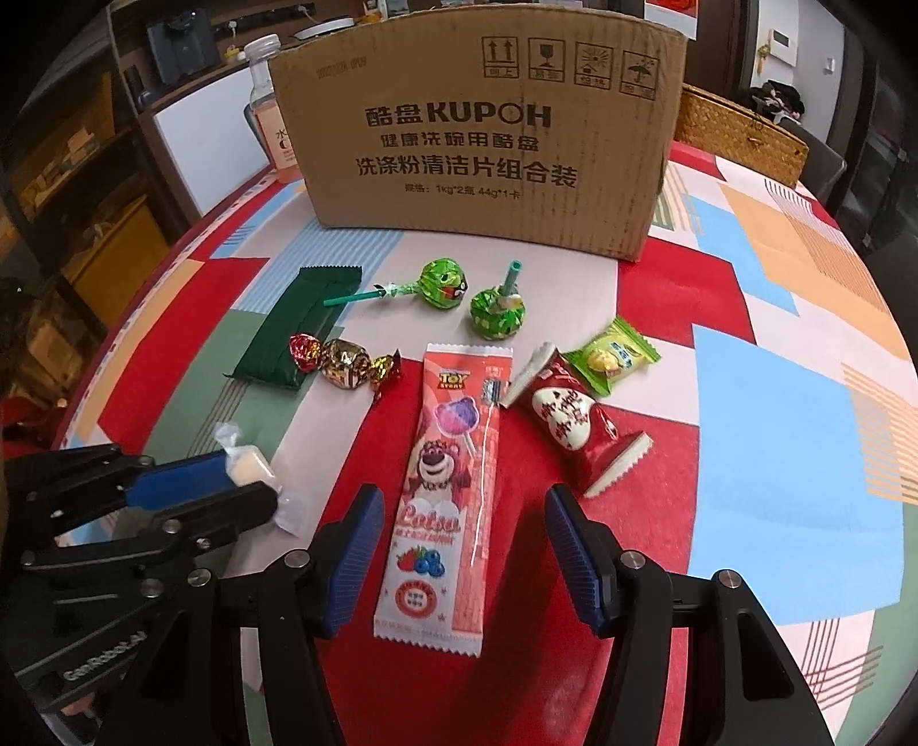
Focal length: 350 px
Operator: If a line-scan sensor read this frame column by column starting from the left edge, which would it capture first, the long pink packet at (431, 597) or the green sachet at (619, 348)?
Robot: The long pink packet.
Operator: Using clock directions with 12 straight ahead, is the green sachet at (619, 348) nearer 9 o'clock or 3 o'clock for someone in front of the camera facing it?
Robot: 9 o'clock.
